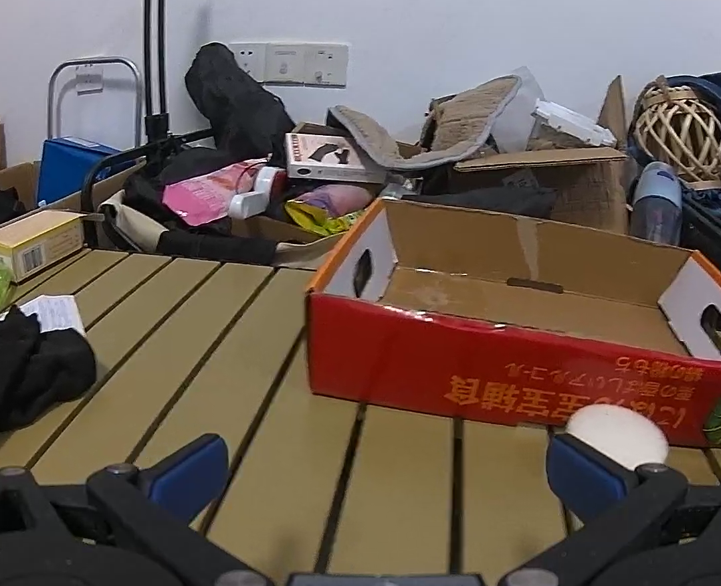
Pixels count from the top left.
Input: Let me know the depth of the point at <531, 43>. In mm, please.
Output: 870
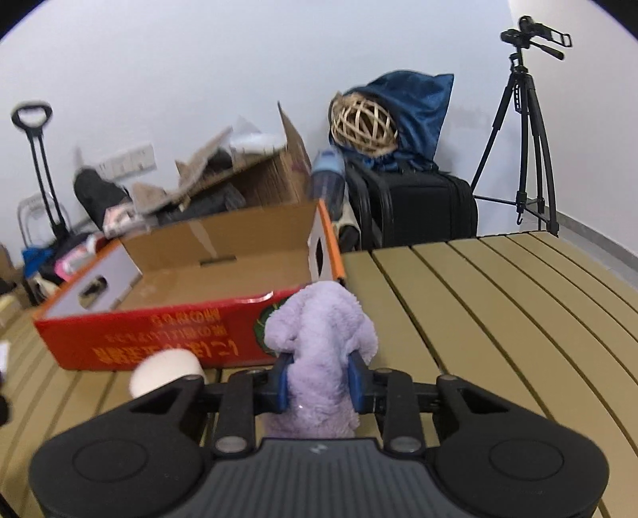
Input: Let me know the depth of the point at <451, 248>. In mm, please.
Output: 400
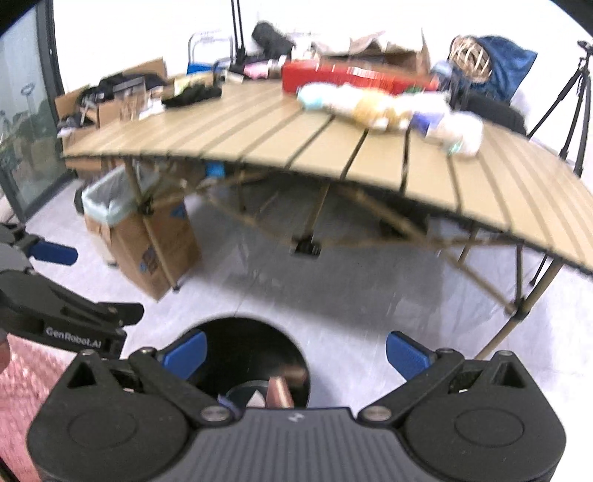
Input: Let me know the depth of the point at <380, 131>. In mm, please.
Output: 365
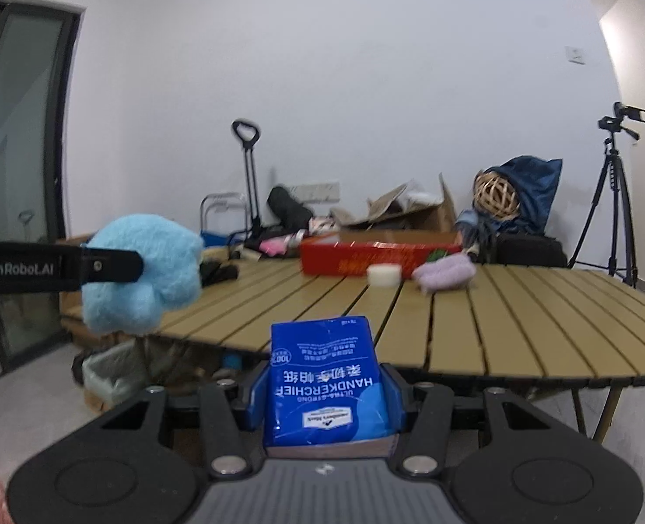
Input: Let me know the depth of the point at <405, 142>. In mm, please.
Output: 1309
